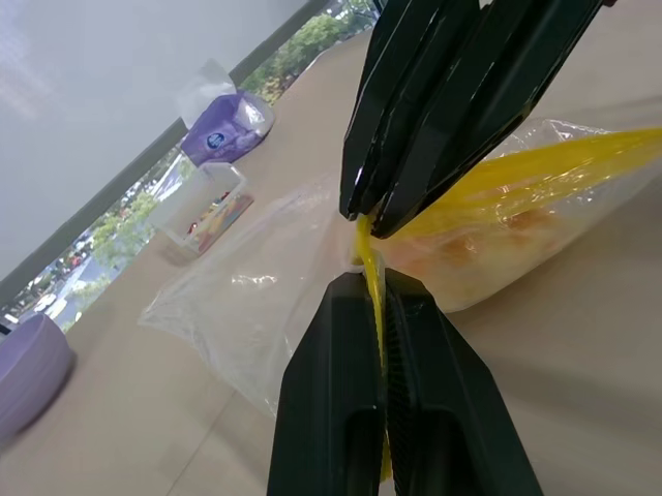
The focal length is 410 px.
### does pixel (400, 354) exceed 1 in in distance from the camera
Yes.

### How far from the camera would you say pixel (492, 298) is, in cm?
15.5

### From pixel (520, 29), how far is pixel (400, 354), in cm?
5.6

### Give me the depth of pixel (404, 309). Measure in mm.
75

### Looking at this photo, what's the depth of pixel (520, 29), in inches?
2.5

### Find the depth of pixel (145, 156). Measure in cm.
63.9

